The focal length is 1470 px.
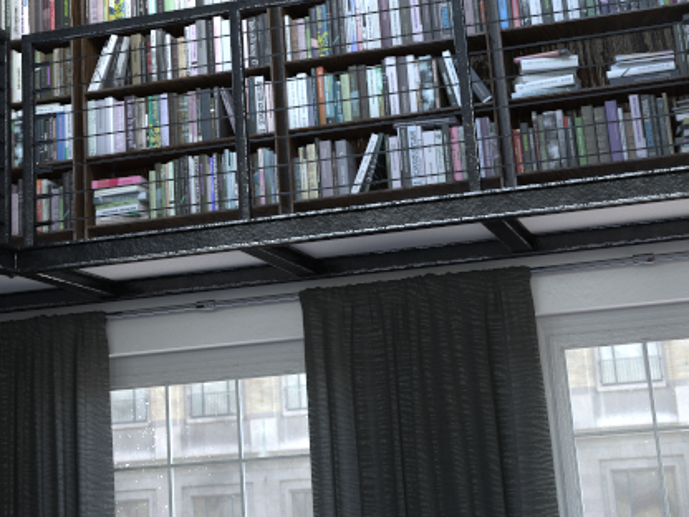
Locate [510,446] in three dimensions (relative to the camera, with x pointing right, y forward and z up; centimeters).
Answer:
(63, 576, -70)

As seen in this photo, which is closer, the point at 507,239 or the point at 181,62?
the point at 507,239

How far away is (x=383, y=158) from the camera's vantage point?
19.5 feet

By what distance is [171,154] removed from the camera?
6192 mm

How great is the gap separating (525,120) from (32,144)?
1.98 metres

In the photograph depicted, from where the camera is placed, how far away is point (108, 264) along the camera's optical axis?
539cm

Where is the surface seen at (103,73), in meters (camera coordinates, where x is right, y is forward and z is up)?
(-1.03, 6.22, 0.79)

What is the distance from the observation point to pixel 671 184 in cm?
487

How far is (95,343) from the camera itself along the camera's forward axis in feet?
20.5

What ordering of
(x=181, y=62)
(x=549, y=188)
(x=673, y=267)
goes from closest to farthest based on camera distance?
(x=549, y=188) → (x=673, y=267) → (x=181, y=62)

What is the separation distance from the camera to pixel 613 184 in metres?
4.92

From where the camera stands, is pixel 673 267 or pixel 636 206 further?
pixel 673 267

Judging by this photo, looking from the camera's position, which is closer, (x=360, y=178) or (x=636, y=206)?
(x=636, y=206)

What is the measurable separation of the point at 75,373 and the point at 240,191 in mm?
1442

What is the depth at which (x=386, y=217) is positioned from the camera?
5113 mm

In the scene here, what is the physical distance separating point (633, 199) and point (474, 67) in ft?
4.56

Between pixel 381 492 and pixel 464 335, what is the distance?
68 cm

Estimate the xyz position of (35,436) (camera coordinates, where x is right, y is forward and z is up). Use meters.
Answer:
(-1.30, 6.27, -0.74)

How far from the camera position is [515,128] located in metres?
5.84

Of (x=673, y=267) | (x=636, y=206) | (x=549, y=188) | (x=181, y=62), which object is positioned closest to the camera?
(x=549, y=188)

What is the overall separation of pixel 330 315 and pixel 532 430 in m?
0.91

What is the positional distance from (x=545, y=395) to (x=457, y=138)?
1.07 m

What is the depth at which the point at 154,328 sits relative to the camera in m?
6.28
